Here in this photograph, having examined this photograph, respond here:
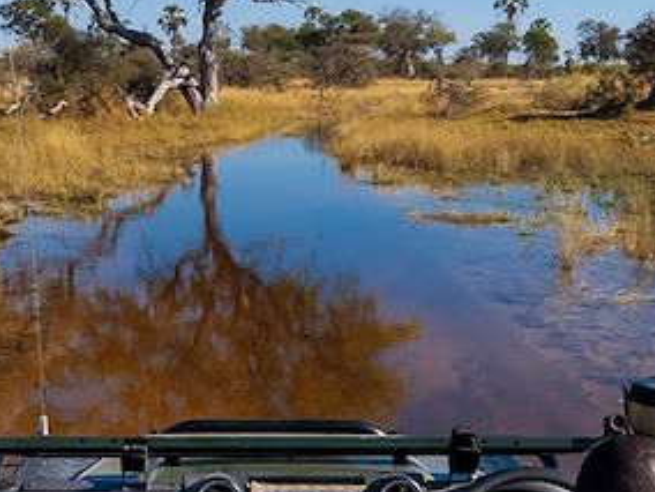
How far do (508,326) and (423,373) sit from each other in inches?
75.8

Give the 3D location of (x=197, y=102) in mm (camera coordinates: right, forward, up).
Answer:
(-3812, 35766, 4128)

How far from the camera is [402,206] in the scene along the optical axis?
63.1 ft

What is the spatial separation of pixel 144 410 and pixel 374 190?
13124mm

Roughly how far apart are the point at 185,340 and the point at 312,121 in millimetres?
29513

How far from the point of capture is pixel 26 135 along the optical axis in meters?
24.2

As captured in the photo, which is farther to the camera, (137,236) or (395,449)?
(137,236)

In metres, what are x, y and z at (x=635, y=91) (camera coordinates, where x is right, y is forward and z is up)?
(8.65, 34.45, 4.29)

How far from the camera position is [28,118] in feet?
91.7

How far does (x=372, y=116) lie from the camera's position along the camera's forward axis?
3689cm

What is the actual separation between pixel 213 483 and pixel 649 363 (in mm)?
7093

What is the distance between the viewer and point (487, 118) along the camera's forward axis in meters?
33.4

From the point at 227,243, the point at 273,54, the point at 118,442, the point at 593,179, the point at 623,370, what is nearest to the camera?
the point at 118,442

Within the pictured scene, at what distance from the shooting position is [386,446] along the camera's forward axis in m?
4.01

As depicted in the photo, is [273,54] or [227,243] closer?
[227,243]

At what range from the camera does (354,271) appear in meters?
13.9

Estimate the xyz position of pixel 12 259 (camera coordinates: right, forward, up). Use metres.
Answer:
(-3.63, 13.91, -0.17)

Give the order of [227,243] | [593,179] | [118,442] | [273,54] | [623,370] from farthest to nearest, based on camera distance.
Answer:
1. [273,54]
2. [593,179]
3. [227,243]
4. [623,370]
5. [118,442]

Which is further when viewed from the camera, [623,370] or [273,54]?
[273,54]

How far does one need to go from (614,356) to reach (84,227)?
8476mm

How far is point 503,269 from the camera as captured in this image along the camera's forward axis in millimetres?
14246

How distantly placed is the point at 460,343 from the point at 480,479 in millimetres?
7193

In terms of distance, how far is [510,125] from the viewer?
30371mm
